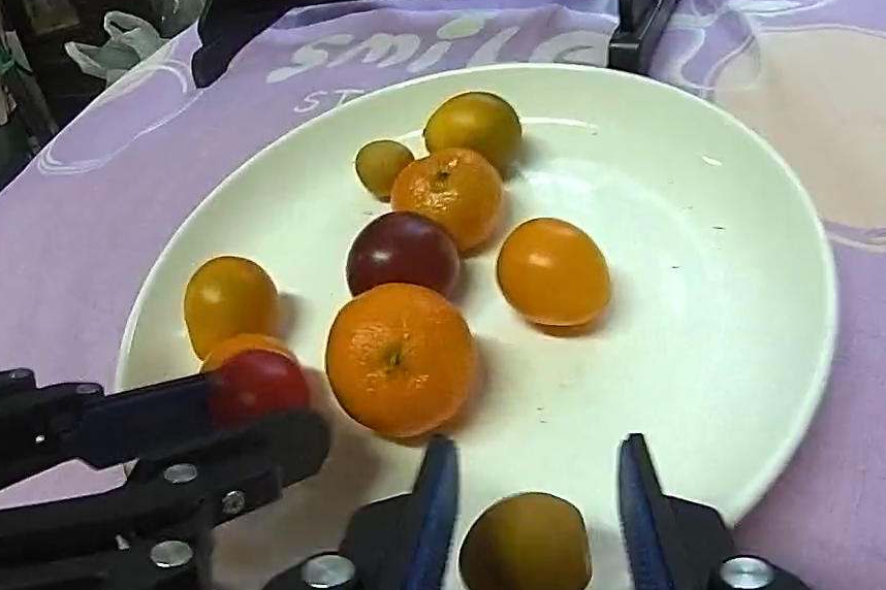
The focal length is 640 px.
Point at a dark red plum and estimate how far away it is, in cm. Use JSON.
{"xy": [401, 255], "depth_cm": 20.5}
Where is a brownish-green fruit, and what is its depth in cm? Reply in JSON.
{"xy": [528, 556], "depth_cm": 11.1}
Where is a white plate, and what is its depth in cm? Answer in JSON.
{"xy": [691, 312], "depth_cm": 21.2}
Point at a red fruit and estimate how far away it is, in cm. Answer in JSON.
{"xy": [257, 383], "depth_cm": 16.0}
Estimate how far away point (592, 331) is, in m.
0.214
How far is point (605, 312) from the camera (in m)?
0.218
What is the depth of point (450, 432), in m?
0.196
